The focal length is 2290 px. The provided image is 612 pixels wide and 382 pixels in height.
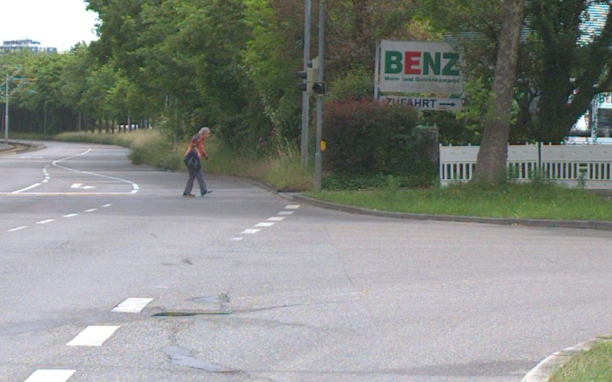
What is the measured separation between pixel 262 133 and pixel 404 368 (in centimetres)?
6309

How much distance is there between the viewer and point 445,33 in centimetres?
5983

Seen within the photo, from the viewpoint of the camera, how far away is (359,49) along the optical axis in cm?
5846

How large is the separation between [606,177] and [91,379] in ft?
117

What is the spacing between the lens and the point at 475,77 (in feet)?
181

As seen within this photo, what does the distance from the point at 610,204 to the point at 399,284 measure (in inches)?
721

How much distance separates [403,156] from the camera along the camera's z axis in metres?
53.8

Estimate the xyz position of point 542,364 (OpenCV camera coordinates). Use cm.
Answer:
(156, 114, 1512)

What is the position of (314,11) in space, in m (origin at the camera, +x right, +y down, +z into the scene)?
(0.22, -4.63, 59.33)

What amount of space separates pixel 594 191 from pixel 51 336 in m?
29.9

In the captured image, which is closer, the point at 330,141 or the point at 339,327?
the point at 339,327

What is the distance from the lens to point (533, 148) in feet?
162

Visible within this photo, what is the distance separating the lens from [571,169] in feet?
161

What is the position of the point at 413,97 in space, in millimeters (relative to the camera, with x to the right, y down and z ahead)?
(2579, -2240, 55222)

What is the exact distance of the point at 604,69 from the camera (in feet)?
175

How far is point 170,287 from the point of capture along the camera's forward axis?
22.0m

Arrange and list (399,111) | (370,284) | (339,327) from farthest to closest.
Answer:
(399,111)
(370,284)
(339,327)

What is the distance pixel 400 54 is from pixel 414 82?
76cm

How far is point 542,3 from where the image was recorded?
46668mm

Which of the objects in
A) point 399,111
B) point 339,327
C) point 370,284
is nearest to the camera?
point 339,327

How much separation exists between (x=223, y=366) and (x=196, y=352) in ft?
3.22
